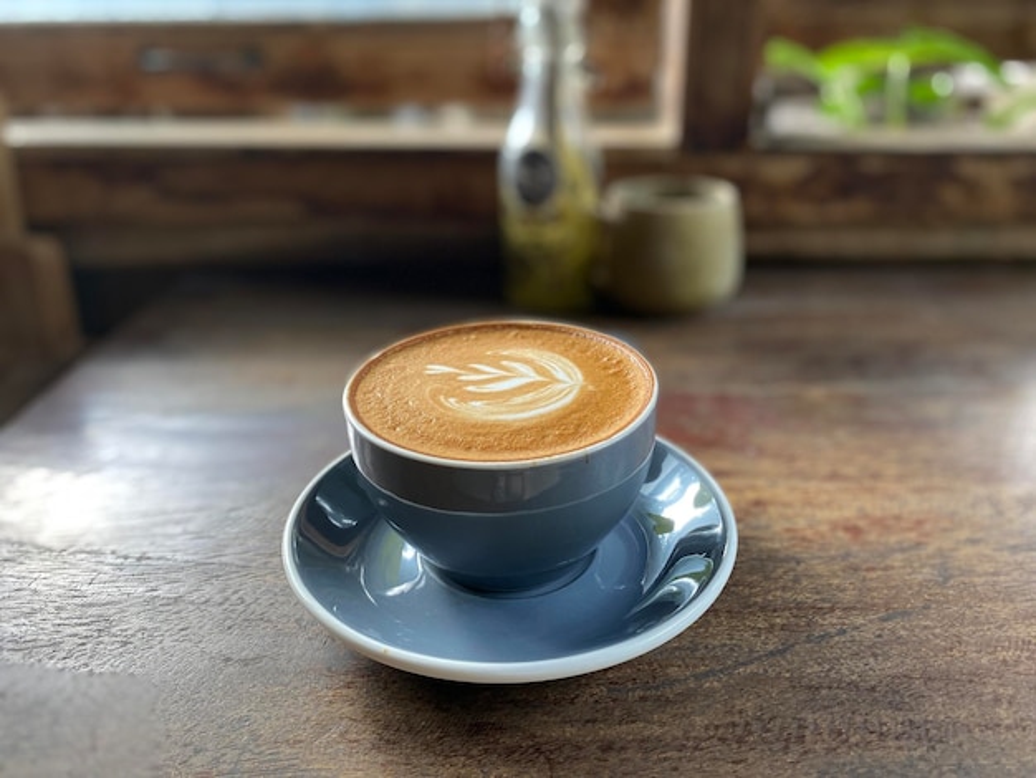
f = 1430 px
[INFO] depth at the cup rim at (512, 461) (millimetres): 446
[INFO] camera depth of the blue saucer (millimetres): 467
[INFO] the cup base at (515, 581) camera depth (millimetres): 476
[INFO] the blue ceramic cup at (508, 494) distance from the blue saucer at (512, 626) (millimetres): 49
